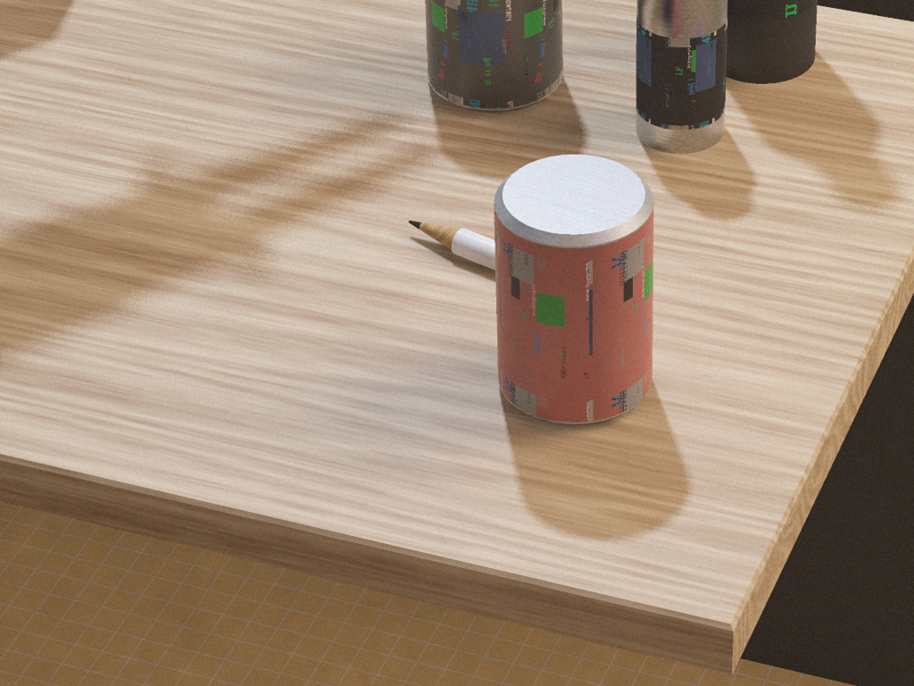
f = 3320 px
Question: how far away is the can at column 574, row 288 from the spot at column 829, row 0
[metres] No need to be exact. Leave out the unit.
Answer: 0.8

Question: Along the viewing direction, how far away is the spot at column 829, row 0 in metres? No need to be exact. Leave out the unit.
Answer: 2.3

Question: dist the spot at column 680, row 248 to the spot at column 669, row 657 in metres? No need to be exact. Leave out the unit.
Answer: 0.3

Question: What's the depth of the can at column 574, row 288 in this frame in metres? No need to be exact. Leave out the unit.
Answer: 1.5

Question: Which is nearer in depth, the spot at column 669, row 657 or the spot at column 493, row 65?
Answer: spot at column 669, row 657

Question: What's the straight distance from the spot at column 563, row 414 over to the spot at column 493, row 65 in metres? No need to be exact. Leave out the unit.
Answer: 0.3

